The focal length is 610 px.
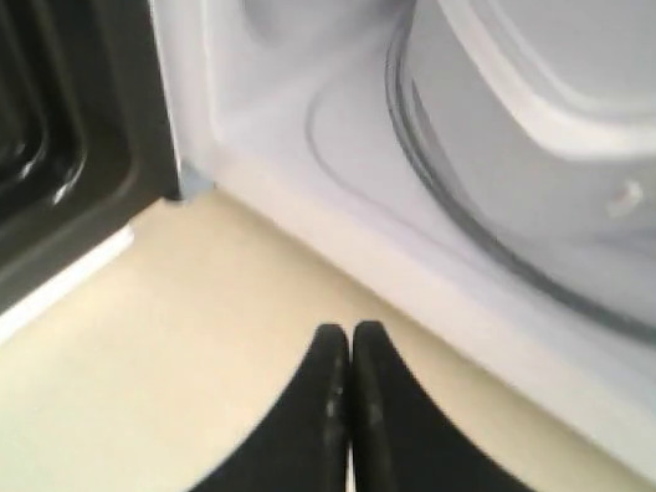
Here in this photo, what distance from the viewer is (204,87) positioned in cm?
22.8

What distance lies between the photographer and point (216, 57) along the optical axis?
0.725ft

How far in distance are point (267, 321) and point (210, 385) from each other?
0.033 m

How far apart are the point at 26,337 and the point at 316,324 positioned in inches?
4.30

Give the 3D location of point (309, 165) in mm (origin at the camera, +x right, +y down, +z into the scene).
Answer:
(-7, -32, 242)

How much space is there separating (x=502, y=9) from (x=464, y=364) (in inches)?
5.31

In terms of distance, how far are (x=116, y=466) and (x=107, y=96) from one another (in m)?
0.124

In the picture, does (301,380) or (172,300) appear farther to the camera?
(172,300)

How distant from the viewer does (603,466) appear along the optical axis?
22.7 cm

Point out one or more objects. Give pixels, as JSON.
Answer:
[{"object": "glass turntable", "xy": [491, 247]}]

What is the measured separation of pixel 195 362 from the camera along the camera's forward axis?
23.9 cm

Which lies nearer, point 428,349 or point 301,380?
point 301,380

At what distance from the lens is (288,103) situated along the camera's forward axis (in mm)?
260

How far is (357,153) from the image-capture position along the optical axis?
0.808 feet

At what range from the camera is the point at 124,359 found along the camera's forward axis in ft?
0.780

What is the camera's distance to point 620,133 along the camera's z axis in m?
0.165

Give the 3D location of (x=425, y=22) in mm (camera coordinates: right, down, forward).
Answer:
(36, -83, 222)
